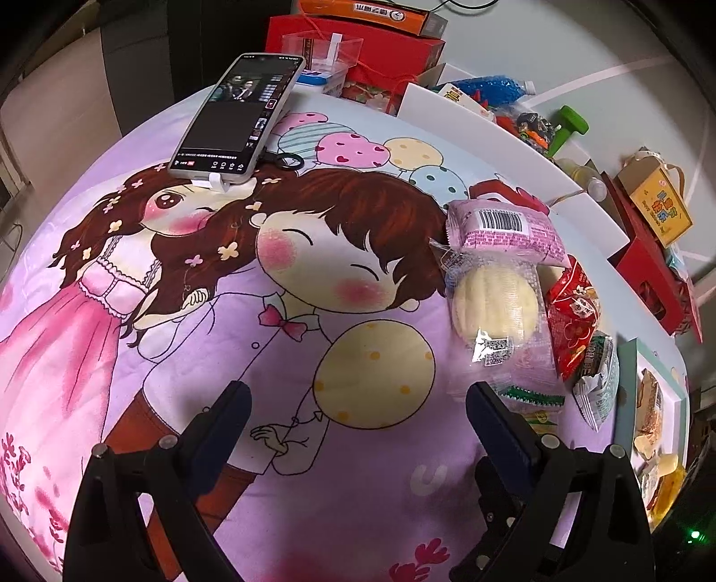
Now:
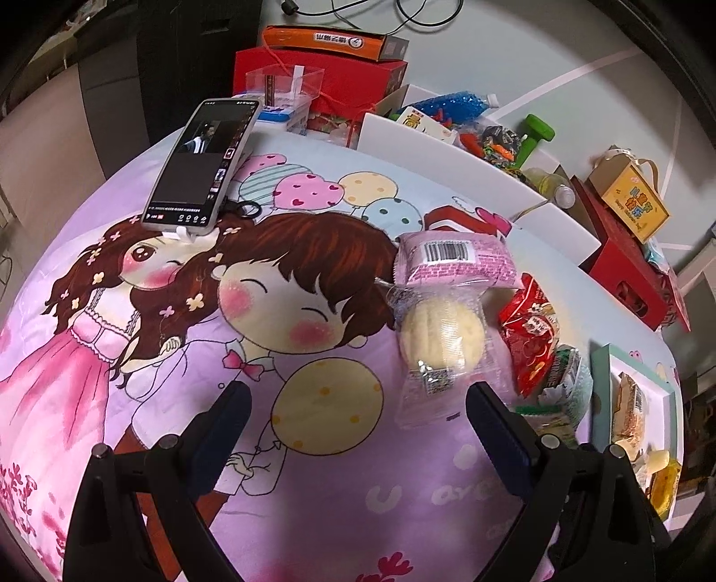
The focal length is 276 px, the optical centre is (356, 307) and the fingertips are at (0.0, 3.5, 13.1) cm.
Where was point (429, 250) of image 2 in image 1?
[484, 216]
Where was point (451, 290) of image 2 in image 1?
[509, 257]
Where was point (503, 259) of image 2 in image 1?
[554, 235]
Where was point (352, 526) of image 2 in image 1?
[393, 510]
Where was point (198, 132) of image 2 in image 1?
[235, 85]
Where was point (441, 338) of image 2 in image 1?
[501, 305]
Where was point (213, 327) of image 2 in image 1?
[249, 279]
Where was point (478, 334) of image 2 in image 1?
[534, 306]
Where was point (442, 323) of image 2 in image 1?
[503, 290]
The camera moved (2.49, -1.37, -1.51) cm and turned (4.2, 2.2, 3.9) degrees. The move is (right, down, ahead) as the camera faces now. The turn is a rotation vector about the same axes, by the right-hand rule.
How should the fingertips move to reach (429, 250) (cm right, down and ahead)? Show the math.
Match in image 1: (484, 216)
Lens distortion: too large to triangulate
Depth ~ 18.8 cm
Right of the camera ~ 5.2 cm
Down from the camera ~ -4.1 cm
Offset = (right, down, depth) - fingertips = (5.2, -4.1, 18.8) - (0.0, 3.5, 13.1) = (5.2, -7.6, 5.7) cm
Between the fingers? no
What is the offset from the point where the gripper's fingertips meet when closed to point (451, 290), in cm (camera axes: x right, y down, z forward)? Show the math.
Match in image 1: (509, 257)
Lens distortion: too large to triangulate
Depth ~ 17.7 cm
Right of the camera ~ 6.3 cm
Down from the camera ~ -1.2 cm
Offset = (right, down, depth) - fingertips = (6.3, -1.2, 17.7) - (0.0, 3.5, 13.1) = (6.3, -4.7, 4.6) cm
Between the fingers? no
